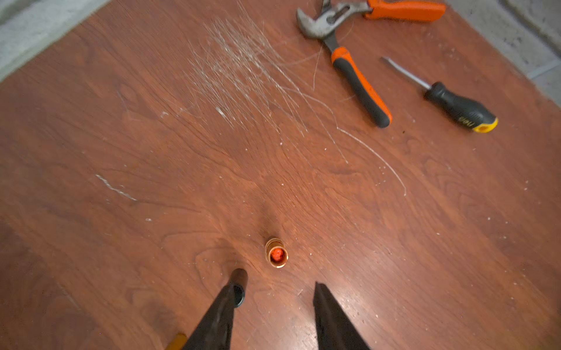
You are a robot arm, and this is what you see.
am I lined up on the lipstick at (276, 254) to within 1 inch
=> no
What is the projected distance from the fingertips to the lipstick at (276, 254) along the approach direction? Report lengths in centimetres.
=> Along the gripper's pointing direction, the lipstick at (276, 254) lies ahead of the fingertips by 7.6 centimetres.
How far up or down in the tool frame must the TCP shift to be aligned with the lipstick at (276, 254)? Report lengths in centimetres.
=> The gripper's vertical error to the lipstick at (276, 254), expressed in its own frame, is 5.6 centimetres down.
